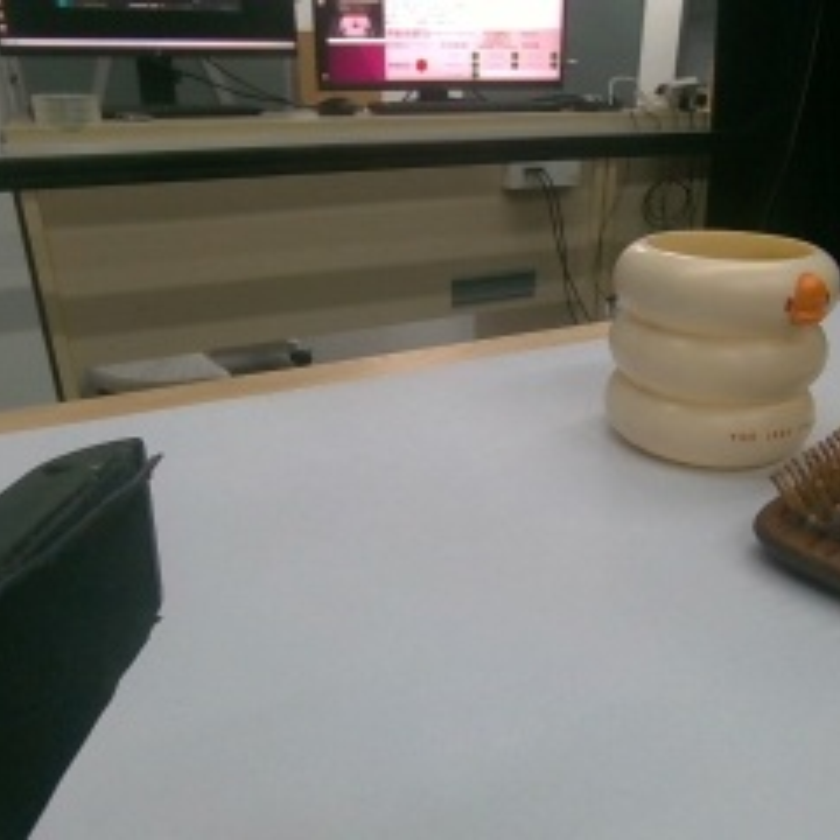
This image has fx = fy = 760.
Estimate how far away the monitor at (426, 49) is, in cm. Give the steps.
Physical size ~ 60.1 cm
Opposite edges: (316, 49), (561, 49)
Size in the image = 561 - 316 = 245 px
Depth = focal length * physical size / size in the image = 760 * 60.1 / 245 = 186.4 cm
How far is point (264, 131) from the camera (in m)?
1.372
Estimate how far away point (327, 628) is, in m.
0.259
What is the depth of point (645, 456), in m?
0.380
